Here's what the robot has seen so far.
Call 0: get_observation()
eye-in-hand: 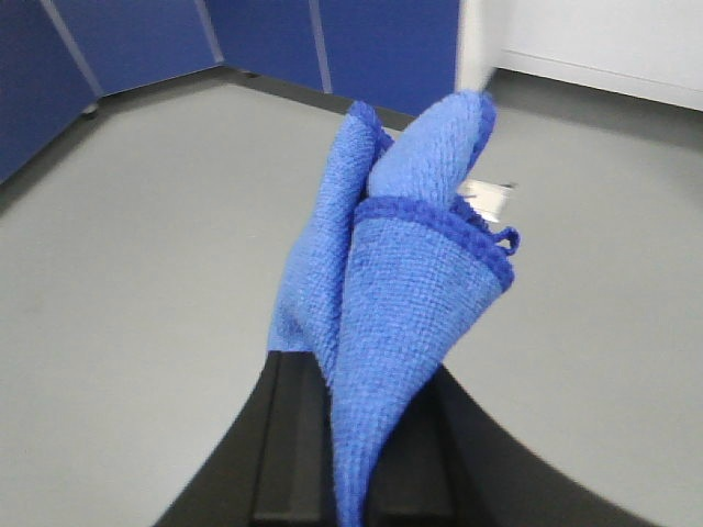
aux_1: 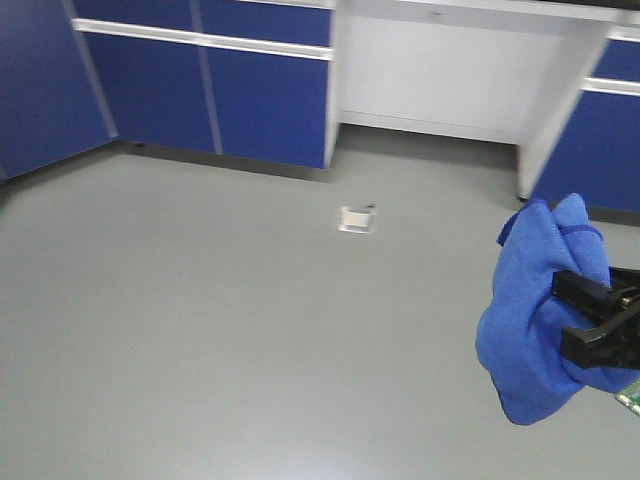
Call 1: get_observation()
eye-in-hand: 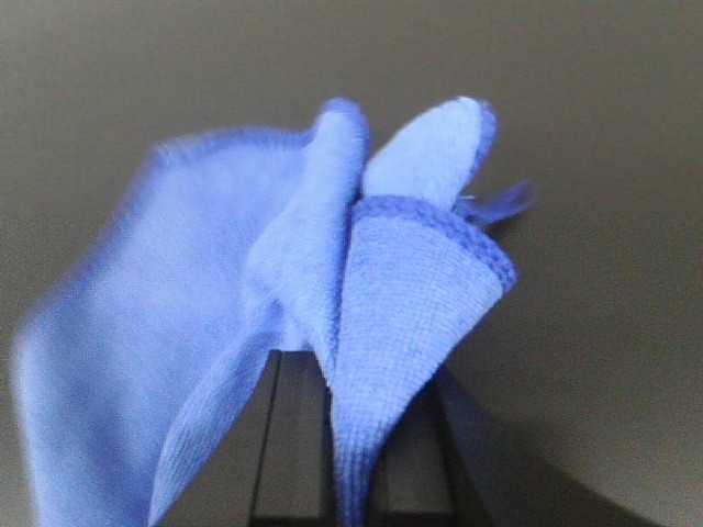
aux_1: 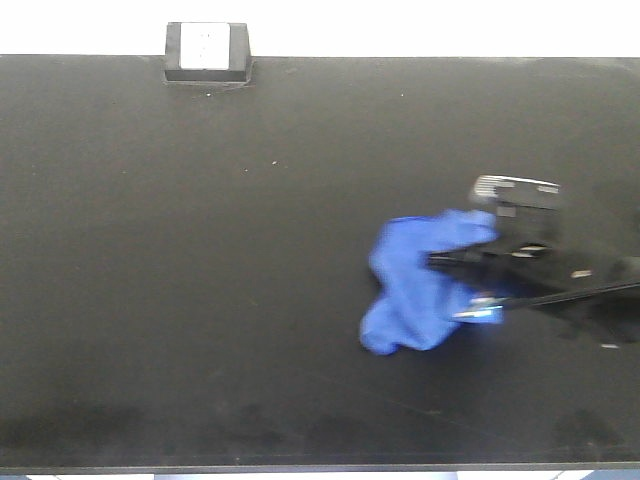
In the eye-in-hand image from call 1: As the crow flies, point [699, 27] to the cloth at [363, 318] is 0.21 meters.
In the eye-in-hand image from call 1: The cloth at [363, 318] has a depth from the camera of 0.10 meters.
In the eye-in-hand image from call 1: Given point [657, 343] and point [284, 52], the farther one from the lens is point [284, 52].
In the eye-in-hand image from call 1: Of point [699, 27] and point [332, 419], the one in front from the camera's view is point [332, 419].
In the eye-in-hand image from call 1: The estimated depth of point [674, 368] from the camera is 0.17 meters.
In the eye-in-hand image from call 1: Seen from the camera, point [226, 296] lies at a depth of 0.20 meters.
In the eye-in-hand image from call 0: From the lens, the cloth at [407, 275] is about 0.11 meters away.
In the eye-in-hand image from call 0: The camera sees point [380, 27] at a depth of 1.33 meters.
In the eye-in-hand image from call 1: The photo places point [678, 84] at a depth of 0.21 meters.
